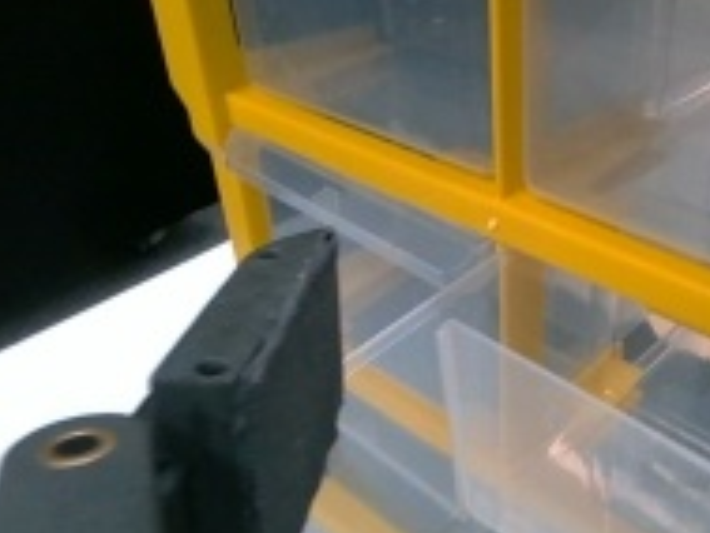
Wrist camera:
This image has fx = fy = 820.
[INFO] further back: the spot at (170, 328) or the spot at (493, 275): The spot at (170, 328)
[INFO] further back: the spot at (253, 185) or the spot at (197, 486): The spot at (253, 185)
[INFO] further back: the spot at (28, 88) or the spot at (415, 16): The spot at (28, 88)
[INFO] distance camera to the spot at (219, 140): 29.6 centimeters
[INFO] distance from the spot at (415, 16) to the spot at (493, 275): 7.1 centimeters
